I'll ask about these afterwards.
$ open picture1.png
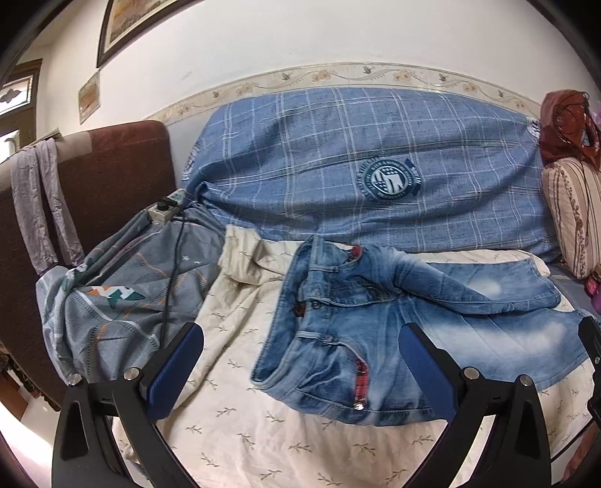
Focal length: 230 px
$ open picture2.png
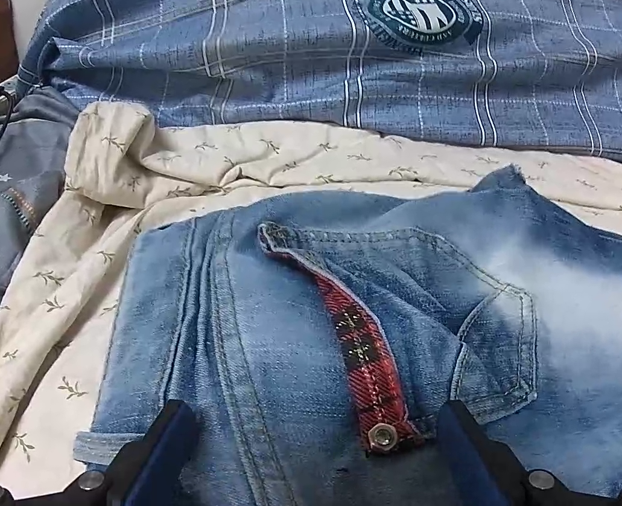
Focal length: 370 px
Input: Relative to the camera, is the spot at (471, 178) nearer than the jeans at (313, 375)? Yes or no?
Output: No.
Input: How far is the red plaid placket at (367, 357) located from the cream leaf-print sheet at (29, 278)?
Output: 25.0 cm.
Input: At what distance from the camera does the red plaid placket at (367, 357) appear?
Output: 12.7 cm.
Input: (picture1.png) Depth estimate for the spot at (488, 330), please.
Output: 25.9 cm.
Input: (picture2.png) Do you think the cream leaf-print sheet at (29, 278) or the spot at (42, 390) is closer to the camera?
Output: The spot at (42, 390).
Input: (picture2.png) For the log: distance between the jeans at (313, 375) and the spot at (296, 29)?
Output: 37.5 cm.
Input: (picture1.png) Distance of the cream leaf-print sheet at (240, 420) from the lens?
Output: 22.7 cm.
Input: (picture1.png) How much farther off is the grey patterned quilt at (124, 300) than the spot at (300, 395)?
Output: 5.6 cm.
